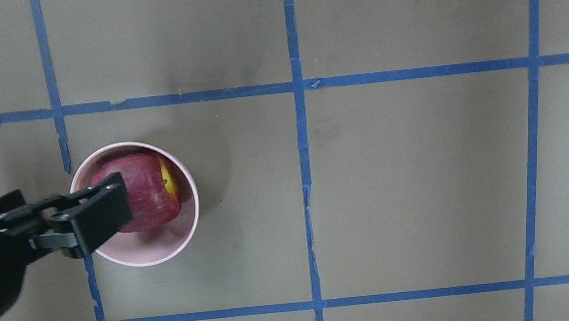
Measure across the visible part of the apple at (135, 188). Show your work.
Physical size ≈ 7.3 cm
Edges: (129, 153), (142, 230)
Size in pixels = √((142 − 129)² + (230 − 153)²) = 78 px
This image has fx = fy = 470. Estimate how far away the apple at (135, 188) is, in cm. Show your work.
Distance from the camera = focal length × physical size ÷ size in pixels = 470 × 7.3 ÷ 78 = 44.0 cm
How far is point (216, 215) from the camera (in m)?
0.493
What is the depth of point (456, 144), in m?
0.480
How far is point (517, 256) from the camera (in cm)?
50.8
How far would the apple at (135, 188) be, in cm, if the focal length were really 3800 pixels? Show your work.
Distance from the camera = focal length × physical size ÷ size in pixels = 3800 × 7.3 ÷ 78 = 355.6 cm
